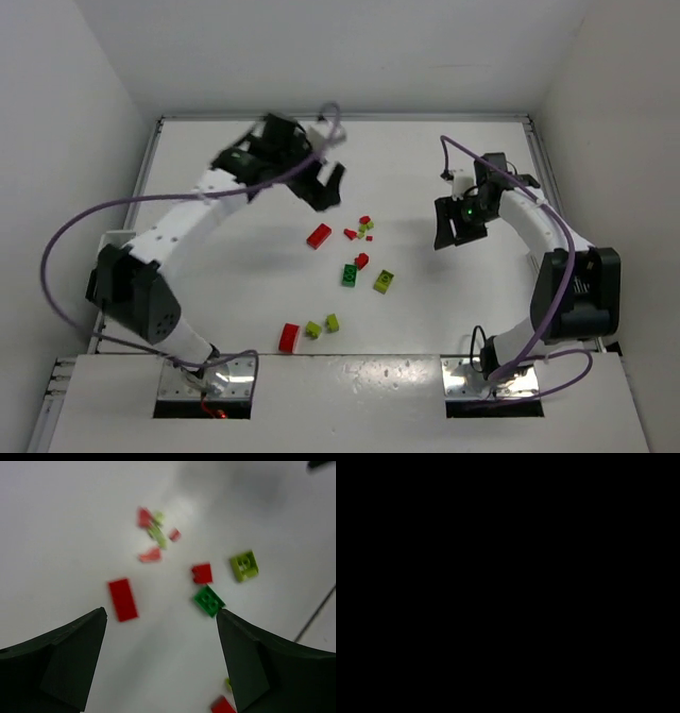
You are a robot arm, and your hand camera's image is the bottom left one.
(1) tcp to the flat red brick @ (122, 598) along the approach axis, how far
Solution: 10.3 cm
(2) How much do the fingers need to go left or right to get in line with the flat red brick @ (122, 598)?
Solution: 6.3 cm left
